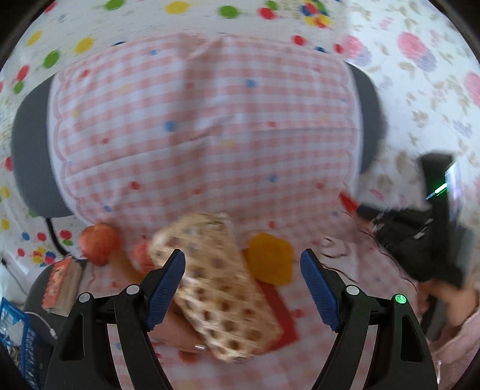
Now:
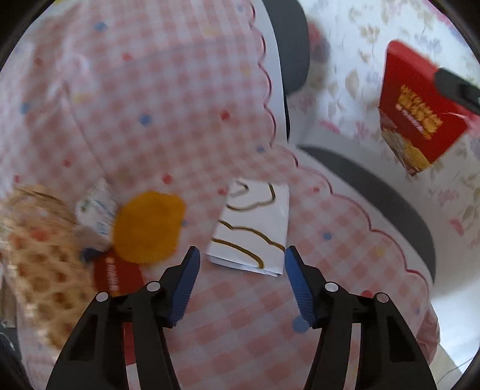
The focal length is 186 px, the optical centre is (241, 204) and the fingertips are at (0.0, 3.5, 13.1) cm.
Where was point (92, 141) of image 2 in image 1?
[225, 181]
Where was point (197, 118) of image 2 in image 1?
[303, 185]
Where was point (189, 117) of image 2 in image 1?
[298, 183]
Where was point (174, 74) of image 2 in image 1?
[298, 149]
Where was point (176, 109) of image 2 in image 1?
[292, 175]
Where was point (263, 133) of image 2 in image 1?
[339, 202]
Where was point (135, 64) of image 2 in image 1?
[276, 133]
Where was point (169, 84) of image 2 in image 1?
[294, 155]
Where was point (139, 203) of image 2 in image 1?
[259, 239]
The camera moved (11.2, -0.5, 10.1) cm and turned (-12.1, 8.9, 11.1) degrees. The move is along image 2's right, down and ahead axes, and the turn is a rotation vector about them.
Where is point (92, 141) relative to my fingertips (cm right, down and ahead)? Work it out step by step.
In image 1: (225, 181)
Lens distortion: too large to triangulate
Depth ≈ 16.9 cm
Right of the camera ≈ -19.1 cm
Down from the camera ≈ -8.1 cm
From the fingertips = (right, down, depth) - fingertips = (-19.1, -8.1, 16.9) - (0.0, 3.5, 13.1) = (-19.1, -11.6, 3.8) cm
Between the fingers? no
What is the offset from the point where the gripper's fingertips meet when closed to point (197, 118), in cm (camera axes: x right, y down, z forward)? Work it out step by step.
In image 1: (303, 185)
Lens distortion: too large to triangulate
Depth ≈ 23.5 cm
Right of the camera ≈ -6.2 cm
Down from the camera ≈ -12.0 cm
From the fingertips = (right, down, depth) - fingertips = (-6.2, -12.0, 23.5) - (0.0, 3.5, 13.1) = (-6.2, -15.5, 10.4) cm
Between the fingers? no
